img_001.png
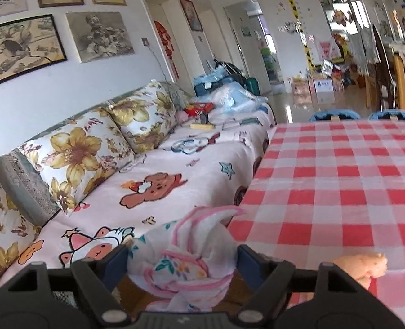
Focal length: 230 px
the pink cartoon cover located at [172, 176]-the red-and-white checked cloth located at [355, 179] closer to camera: The red-and-white checked cloth.
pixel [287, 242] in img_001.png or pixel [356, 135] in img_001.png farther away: Pixel [356, 135] in img_001.png.
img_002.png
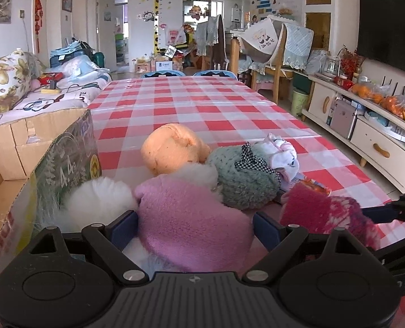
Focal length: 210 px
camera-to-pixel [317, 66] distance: 141.8 cm.
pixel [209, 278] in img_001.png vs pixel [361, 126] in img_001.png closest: Pixel [209, 278] in img_001.png.
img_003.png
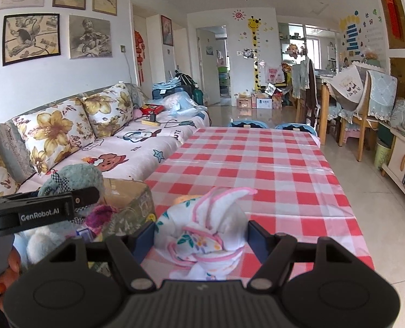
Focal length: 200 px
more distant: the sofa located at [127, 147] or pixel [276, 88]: Pixel [276, 88].
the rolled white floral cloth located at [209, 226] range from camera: 11.6 cm.
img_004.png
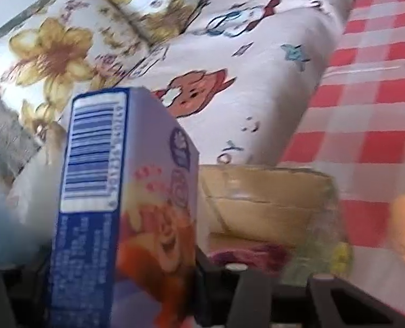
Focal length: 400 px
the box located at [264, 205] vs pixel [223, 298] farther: The box located at [264, 205].
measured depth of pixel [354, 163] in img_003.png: 140.3 cm.
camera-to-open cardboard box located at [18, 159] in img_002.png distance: 22.0 cm.
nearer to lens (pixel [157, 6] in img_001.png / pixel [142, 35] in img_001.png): Pixel [142, 35] in img_001.png.
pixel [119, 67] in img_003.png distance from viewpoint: 172.6 cm.
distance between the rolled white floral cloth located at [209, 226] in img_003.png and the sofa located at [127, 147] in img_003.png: 108.5 cm.
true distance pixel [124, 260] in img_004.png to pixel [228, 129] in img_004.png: 62.4 cm.
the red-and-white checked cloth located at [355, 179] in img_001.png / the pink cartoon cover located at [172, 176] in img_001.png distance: 66.8 cm.
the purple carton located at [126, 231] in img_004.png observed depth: 9.5 cm.
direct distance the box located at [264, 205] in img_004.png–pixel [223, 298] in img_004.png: 22.8 cm.
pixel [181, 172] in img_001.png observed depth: 91.5 cm.
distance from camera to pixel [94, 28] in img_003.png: 128.0 cm.
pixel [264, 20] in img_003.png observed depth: 306.6 cm.
